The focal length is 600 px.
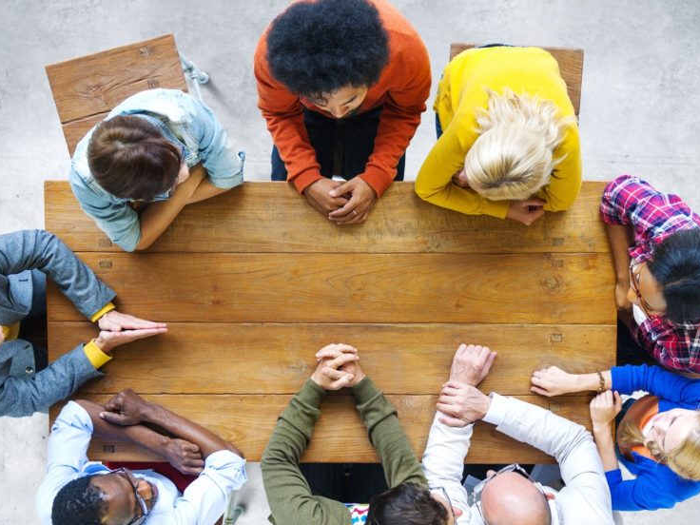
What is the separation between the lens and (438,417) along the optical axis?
6.08ft

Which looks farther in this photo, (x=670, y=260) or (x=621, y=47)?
(x=621, y=47)

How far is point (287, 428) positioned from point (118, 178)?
88 cm

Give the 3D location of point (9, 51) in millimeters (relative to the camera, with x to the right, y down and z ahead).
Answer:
(-1590, -983, 2761)

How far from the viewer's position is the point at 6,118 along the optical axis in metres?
2.76

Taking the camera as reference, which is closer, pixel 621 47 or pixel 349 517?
pixel 349 517

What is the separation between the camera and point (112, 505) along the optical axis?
1603 mm

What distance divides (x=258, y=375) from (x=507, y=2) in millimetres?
2108

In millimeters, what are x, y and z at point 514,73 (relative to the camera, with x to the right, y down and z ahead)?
(457, -526, 1675)

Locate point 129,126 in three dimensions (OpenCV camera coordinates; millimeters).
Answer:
(-544, -335, 1468)

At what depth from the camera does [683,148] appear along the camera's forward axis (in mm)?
2829

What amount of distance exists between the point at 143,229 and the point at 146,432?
0.62 metres

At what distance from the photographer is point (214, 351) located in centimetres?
188

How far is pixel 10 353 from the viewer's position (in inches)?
70.5

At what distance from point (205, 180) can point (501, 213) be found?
0.91 m

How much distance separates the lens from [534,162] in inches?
60.2

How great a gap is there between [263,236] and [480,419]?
90 cm

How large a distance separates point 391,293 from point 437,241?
0.73ft

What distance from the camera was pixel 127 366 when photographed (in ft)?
6.16

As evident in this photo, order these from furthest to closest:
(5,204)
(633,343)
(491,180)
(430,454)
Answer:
(5,204) → (633,343) → (430,454) → (491,180)

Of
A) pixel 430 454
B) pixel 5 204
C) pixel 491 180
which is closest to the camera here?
pixel 491 180

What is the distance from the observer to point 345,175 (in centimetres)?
229

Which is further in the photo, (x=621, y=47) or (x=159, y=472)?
(x=621, y=47)
